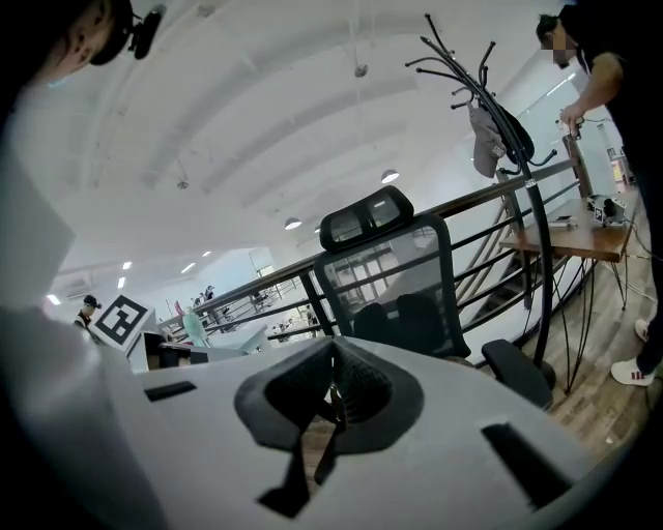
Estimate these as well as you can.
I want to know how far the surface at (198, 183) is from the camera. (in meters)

2.539m or so.

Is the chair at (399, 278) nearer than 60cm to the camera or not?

Yes

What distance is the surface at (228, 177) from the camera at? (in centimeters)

298.0cm or so.

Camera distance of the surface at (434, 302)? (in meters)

About 0.437m.

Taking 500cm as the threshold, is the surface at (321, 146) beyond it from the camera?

No

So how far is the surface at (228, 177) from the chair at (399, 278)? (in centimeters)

approx 414.9cm

